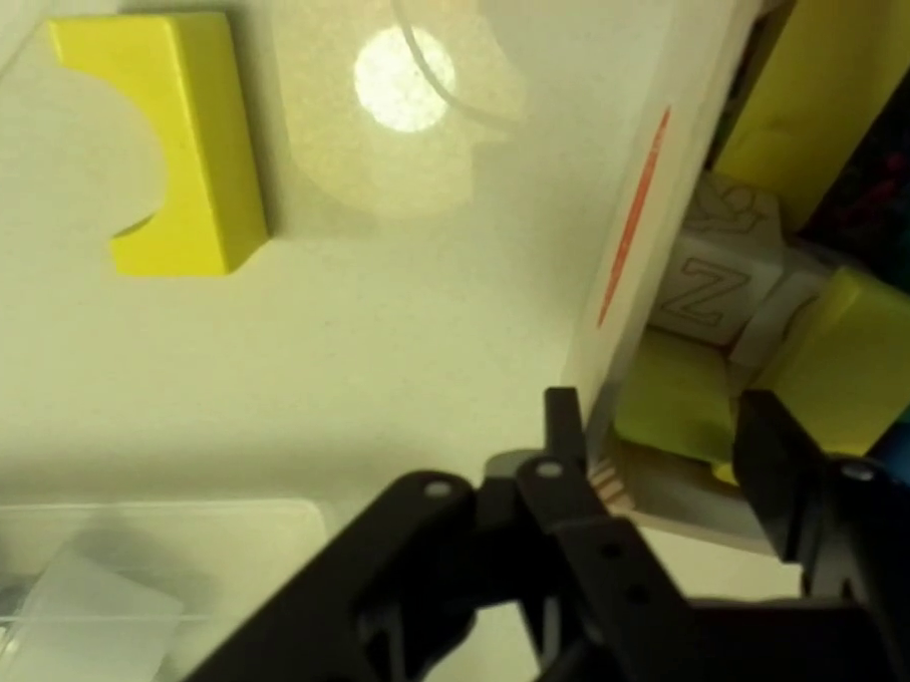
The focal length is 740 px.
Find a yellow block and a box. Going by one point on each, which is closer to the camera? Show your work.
Yellow block: at (674, 401), depth: about 17.6 cm
Box: at (686, 130), depth: about 13.5 cm
Depths: 13.5 < 17.6
Answer: box
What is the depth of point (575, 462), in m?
0.131
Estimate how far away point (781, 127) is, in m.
0.174
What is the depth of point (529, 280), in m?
0.217
